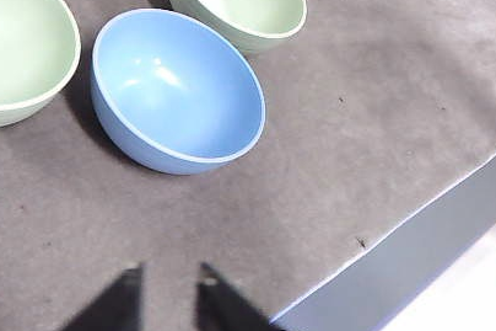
Ignoring left-right and up-down, how far ahead of the fingers along the approach axis is the blue ribbed bowl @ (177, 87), in cm? A rough figure will do. Use a full sentence. Answer: The approach-axis offset between the TCP and the blue ribbed bowl is 34 cm.
Is the arm lined up on the blue ribbed bowl, give or take 1 cm? (Y/N) Answer: N
